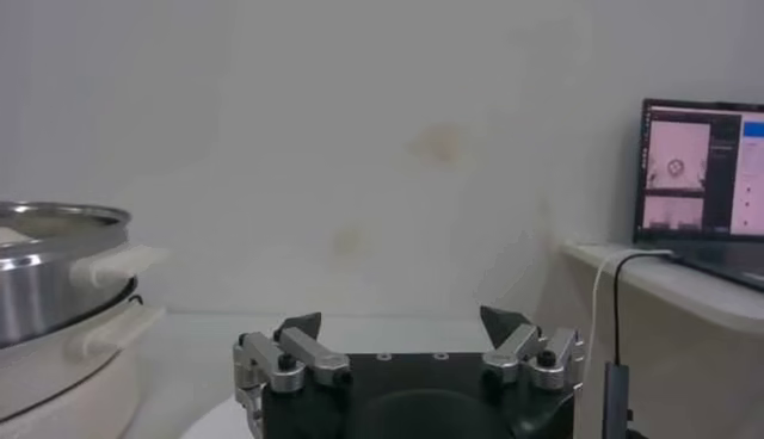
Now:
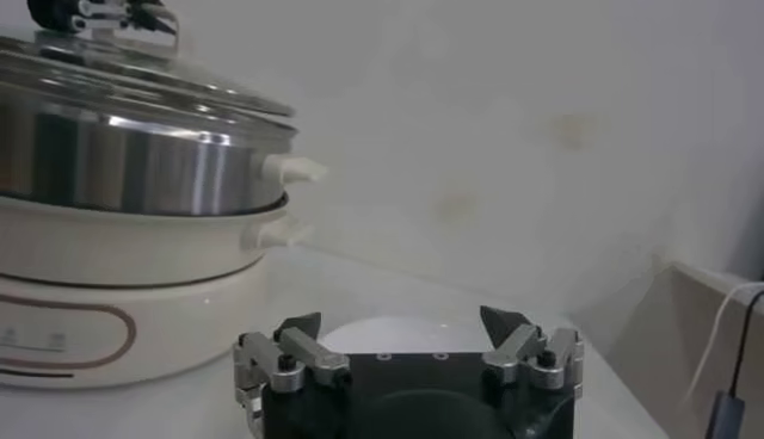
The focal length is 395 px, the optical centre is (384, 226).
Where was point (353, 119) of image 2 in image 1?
[227, 178]
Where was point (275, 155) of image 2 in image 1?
[87, 258]
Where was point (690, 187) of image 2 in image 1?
[556, 173]
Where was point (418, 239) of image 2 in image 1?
[319, 279]
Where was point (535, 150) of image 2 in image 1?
[408, 170]
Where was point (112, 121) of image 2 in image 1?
out of view
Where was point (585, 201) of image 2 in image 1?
[467, 206]
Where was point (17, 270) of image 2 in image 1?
out of view
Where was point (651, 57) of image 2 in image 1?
[489, 65]
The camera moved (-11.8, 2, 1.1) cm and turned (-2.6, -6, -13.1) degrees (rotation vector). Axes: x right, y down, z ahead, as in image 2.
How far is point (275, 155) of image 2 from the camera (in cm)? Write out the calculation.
In image 1: (87, 258)
Lens distortion: small
With the camera's turn undone = (87, 258) rotated by (2.6, 6, 13.1) degrees = (149, 180)
Shift in x = 149 - 275 = -126 px
Pixels from centre = 149 - 384 = -235 px
Depth = (focal length * move right - pixels from centre * move ahead) / shift = (395 * (-11.8) - (-235) * 1.1) / (-126) = (-4661 - (-258.5)) / (-126) = -4402.5 / (-126) = 34.9 cm
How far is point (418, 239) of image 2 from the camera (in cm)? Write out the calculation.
In image 1: (319, 279)
Lens distortion: small
With the camera's turn undone = (319, 279) rotated by (2.6, 6, 13.1) degrees = (353, 249)
Shift in x = 353 - 418 = -65 px
Pixels from centre = 353 - 384 = -31 px
Depth = (focal length * move right - pixels from centre * move ahead) / shift = (395 * (-11.8) - (-31) * 1.1) / (-65) = (-4661 - (-34.1)) / (-65) = -4626.9 / (-65) = 71.2 cm
